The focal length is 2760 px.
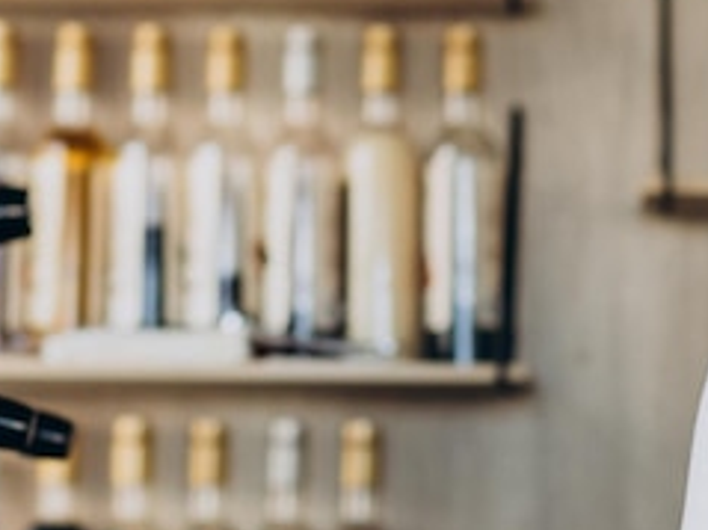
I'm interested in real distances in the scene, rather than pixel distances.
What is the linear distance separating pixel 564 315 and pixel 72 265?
26.1 inches

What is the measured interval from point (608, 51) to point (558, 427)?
0.52 meters

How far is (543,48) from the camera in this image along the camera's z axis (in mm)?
3777

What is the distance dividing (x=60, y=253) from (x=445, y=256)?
0.51 m

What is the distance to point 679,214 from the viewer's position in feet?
12.3

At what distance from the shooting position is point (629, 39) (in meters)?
3.76

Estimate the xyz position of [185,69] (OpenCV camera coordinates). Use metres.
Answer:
(-0.23, -0.27, 3.84)

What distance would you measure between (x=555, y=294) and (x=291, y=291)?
1.21 ft

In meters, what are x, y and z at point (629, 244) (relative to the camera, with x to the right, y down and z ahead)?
(0.37, -0.03, 3.74)

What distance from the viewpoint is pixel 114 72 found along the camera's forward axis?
3846mm

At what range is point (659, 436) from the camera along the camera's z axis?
373cm

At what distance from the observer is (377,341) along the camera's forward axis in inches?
142

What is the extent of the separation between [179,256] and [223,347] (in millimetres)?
180

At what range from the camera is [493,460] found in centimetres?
375

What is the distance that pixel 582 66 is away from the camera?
377 cm

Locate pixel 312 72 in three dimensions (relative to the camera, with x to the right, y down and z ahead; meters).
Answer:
(-0.06, -0.26, 3.72)

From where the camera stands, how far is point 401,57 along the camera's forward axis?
379cm

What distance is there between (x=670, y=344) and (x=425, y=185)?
1.32ft
